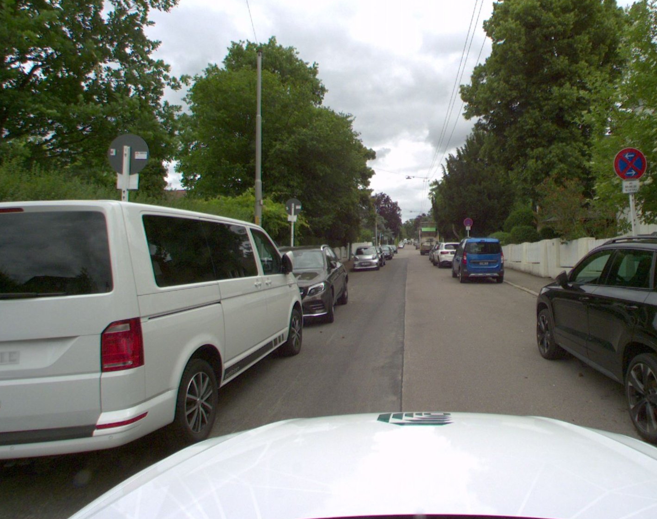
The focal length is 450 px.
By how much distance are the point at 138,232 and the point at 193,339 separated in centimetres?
93

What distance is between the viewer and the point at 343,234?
34.6 meters

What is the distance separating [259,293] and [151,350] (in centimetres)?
203

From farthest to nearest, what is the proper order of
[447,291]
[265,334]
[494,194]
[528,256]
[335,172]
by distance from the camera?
[494,194] > [335,172] > [528,256] > [447,291] > [265,334]

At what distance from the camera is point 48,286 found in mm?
3227

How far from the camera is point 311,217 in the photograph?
78.9ft

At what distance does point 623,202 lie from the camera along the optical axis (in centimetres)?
955

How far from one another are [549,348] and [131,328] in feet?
15.9

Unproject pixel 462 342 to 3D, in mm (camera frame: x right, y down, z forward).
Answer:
(2125, 1285, 6829)

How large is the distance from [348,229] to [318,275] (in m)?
29.0

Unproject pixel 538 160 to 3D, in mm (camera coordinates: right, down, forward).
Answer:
(11796, -5482, 23290)

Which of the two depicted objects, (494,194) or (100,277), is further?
(494,194)

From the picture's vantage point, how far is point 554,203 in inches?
588

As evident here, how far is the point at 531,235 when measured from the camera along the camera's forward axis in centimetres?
2753

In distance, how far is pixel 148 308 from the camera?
3383mm

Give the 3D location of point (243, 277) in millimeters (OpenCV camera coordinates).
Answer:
(-851, 177, 4993)

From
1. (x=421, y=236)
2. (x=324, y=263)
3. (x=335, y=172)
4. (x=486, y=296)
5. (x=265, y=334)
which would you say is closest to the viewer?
(x=265, y=334)

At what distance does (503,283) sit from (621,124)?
30.5 feet

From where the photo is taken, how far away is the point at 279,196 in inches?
857

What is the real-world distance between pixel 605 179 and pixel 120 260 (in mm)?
9400

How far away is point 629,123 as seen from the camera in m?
7.76

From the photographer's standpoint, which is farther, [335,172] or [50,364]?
[335,172]

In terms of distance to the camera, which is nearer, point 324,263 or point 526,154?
point 324,263
